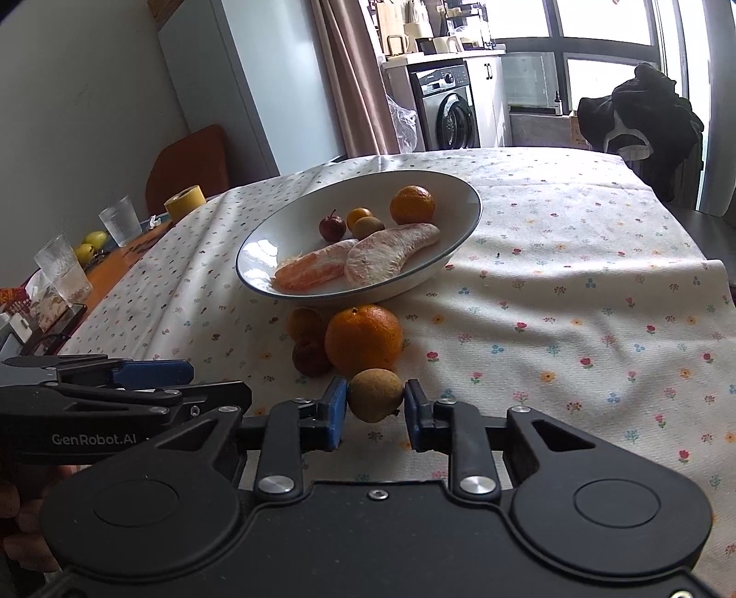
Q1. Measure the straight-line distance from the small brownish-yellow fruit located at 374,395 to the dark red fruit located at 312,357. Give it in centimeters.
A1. 7.9cm

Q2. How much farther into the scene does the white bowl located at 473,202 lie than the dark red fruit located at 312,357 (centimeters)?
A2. 5.3cm

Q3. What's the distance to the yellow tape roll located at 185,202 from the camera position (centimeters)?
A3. 54.8cm

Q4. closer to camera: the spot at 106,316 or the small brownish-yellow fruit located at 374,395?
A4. the small brownish-yellow fruit located at 374,395

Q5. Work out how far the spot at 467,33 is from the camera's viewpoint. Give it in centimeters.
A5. 193.8cm

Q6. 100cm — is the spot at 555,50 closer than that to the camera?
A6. no

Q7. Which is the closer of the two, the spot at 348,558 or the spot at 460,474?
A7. the spot at 348,558

